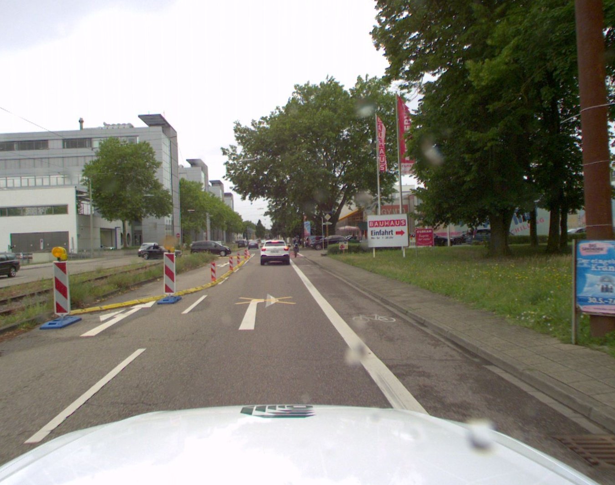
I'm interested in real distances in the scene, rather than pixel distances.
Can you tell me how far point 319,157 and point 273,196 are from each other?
10.4 meters

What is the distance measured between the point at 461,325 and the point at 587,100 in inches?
139

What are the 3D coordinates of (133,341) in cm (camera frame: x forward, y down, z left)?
(681, 155, 278)

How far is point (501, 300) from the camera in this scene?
837 centimetres

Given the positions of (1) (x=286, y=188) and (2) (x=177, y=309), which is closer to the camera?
(2) (x=177, y=309)

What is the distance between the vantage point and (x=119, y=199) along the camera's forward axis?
6627 centimetres

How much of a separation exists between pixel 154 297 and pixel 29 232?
6288cm

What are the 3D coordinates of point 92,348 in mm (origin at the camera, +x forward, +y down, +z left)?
(6443, 1573, 3262)

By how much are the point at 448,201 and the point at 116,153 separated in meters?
53.8

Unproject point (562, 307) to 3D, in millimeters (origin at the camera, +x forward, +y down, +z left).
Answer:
(6277, 857, -3392)

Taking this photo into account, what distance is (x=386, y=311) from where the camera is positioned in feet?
30.5

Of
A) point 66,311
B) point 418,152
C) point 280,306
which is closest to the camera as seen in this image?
point 66,311

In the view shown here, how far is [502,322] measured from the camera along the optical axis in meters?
7.19

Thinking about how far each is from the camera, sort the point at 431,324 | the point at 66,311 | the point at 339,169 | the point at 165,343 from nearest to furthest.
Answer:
the point at 165,343 → the point at 431,324 → the point at 66,311 → the point at 339,169

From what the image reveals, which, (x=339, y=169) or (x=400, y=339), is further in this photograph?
(x=339, y=169)

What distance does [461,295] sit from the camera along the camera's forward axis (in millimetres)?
9607

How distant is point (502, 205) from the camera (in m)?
20.9

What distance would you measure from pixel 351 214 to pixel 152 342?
67.9 m

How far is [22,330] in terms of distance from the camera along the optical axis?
7.94 metres

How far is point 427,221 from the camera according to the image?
23.7 m

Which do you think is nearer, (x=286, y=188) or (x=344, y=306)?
(x=344, y=306)

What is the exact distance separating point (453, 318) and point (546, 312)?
159 centimetres

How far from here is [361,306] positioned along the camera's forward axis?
9.88 metres
